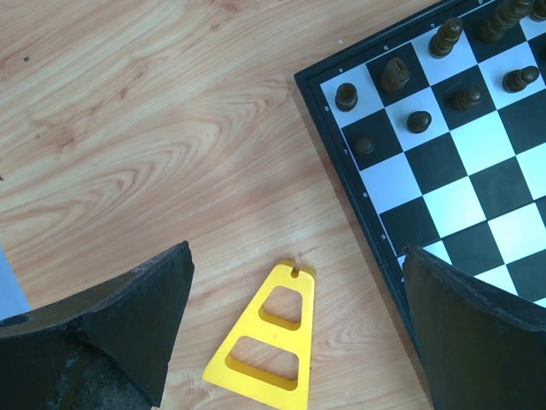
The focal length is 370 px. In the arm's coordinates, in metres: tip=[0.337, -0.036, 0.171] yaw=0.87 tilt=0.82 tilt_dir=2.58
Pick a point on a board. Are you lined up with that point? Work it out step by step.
Board: pixel (516, 190)
Going straight down, the gripper lands at: (325, 214)
Offset right in the picture ≈ 0.140 m
Offset up in the picture ≈ 0.023 m
Picture right, in the arm's axes = (cos(yaw), sin(yaw)) = (cos(0.87), sin(0.87)) = (0.645, 0.764)
Picture up, in the arm's axes = (-sin(yaw), cos(yaw)) = (-0.764, 0.645)
Move = offset right · picture right + offset up · picture up = 0.140 · (0.645, 0.764) + 0.023 · (-0.764, 0.645) = (0.073, 0.122) m
Goal = tip + move = (0.337, -0.036) + (0.073, 0.122) = (0.410, 0.086) m
Length of the move = √(0.073² + 0.122²) = 0.142 m
Lined up (within 0.02 m)? 0.142 ≥ 0.02, so no
